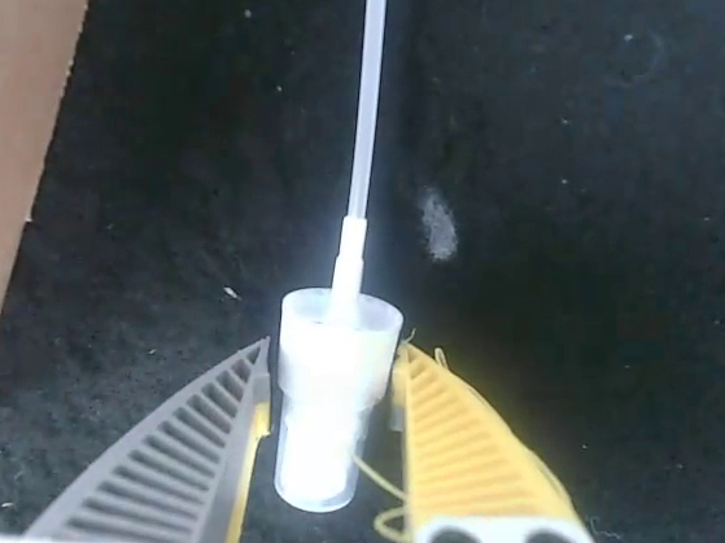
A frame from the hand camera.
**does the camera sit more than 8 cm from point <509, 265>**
yes

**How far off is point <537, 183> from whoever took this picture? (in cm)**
~12.2 cm

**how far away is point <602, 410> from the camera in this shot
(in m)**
~0.130 m

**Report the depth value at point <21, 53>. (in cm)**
~10.6 cm

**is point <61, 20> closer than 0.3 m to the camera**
yes

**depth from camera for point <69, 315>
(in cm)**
~13.5 cm

